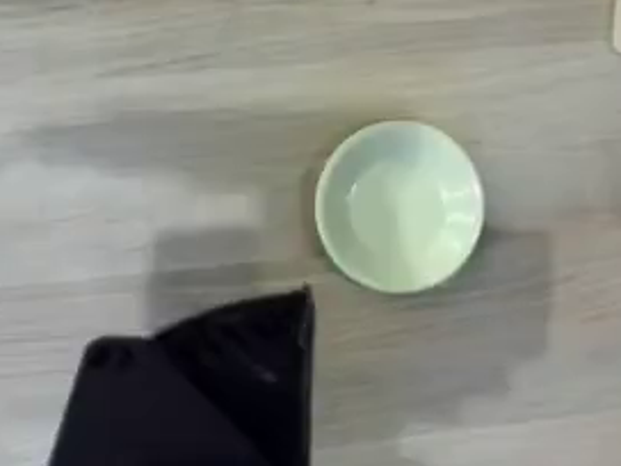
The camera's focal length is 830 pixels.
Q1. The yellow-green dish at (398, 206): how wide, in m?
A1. 0.08 m

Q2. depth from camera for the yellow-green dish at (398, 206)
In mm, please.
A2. 393 mm

